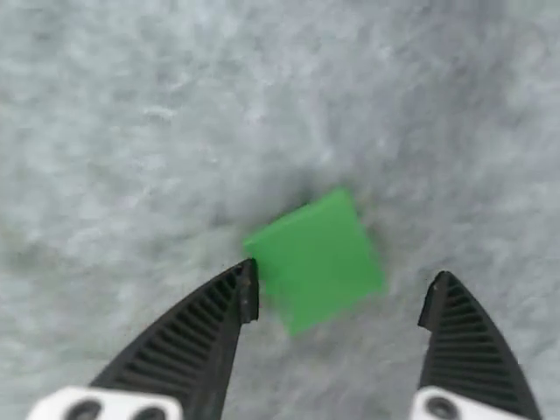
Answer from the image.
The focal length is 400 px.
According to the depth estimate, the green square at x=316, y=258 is 13.1 cm from the camera.
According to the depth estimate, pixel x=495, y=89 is 13.7 cm from the camera.
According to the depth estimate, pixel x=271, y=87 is 12.6 cm from the camera.
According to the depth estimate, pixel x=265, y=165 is 13.0 cm from the camera.
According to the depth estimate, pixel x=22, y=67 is 11.4 cm from the camera.
